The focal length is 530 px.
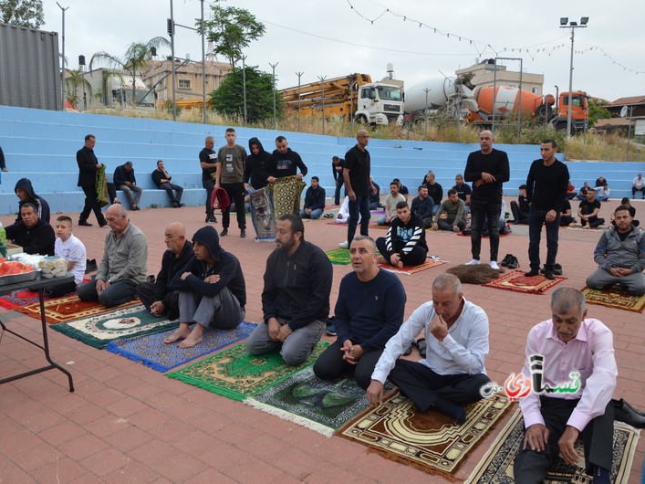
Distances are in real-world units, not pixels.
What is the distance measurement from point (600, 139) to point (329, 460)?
32222 mm

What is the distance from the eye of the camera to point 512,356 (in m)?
4.54

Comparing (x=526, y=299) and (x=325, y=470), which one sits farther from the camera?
(x=526, y=299)

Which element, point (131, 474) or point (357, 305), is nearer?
point (131, 474)

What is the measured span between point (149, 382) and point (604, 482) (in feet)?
9.88

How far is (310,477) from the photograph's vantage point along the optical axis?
2.84 metres

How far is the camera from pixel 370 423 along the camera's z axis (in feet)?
11.2

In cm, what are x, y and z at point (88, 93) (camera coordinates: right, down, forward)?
(-1198, -757, 2694)

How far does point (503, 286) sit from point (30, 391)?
219 inches

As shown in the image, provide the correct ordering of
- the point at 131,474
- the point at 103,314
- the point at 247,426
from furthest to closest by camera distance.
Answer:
the point at 103,314 → the point at 247,426 → the point at 131,474

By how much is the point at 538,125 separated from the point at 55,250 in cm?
2729

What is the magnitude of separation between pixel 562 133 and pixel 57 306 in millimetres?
28032

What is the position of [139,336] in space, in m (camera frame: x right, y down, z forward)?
(-1.71, 0.88, 4.94)

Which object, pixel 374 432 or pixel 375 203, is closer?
pixel 374 432

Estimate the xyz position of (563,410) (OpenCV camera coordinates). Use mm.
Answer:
(1318, 922, 2973)

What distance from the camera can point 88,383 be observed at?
3989mm

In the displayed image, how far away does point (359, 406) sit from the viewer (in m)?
3.63

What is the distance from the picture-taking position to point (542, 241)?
1062cm

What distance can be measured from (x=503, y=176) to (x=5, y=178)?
10963 millimetres

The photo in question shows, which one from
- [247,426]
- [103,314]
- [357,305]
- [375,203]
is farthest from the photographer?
[375,203]

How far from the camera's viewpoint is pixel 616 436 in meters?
3.23

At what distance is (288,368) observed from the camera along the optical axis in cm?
429

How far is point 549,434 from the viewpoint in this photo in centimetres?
288
